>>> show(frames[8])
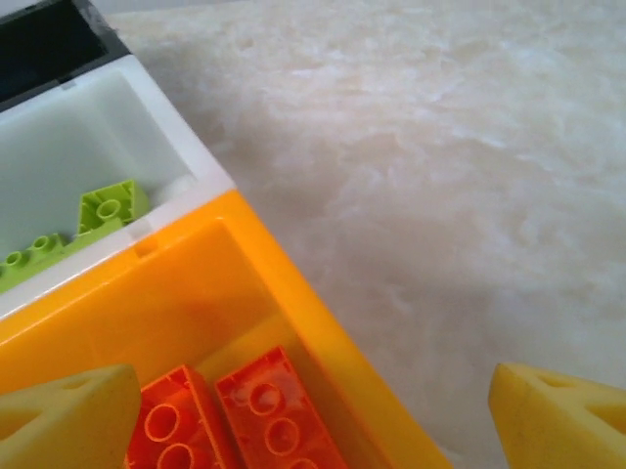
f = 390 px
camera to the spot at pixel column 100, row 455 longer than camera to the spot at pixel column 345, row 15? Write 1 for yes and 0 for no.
0
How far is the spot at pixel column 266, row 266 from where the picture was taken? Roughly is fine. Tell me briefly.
Close to 113 millimetres.
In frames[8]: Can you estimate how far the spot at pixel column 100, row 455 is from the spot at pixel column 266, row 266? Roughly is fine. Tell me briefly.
approx 59 millimetres
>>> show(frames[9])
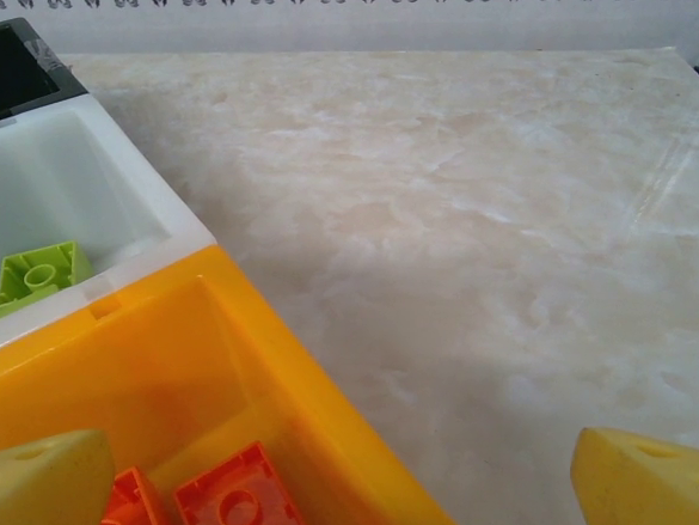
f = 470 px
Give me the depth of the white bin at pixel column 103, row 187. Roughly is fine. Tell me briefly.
About 216 millimetres from the camera.
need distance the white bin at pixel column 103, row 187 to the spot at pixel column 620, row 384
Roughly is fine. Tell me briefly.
Roughly 242 millimetres.
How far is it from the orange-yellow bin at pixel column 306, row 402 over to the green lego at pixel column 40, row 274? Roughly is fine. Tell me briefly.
~168 millimetres
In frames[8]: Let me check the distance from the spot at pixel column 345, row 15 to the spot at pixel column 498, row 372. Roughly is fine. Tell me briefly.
About 343 millimetres, straight-line.
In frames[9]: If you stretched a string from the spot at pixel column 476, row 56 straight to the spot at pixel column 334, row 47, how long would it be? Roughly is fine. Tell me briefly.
Roughly 124 millimetres in a straight line.
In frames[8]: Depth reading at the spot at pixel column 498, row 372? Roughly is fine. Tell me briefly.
Maybe 90 millimetres.
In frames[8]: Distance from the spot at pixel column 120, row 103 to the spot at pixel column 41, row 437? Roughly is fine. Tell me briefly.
It comes to 179 millimetres.
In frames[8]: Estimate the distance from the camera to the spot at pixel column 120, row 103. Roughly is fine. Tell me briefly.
198 millimetres or so.
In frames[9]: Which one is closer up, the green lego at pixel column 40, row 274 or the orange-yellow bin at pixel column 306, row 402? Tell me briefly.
the orange-yellow bin
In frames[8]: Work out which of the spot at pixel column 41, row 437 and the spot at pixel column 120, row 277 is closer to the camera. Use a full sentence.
The spot at pixel column 41, row 437 is nearer the lens.
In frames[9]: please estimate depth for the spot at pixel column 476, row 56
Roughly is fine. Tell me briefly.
That's 401 millimetres.
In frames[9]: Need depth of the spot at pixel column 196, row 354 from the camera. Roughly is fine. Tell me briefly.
143 millimetres or so.
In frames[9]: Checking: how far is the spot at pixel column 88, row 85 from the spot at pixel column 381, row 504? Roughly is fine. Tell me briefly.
~411 millimetres
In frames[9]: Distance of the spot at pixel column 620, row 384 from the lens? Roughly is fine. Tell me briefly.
Approximately 191 millimetres.
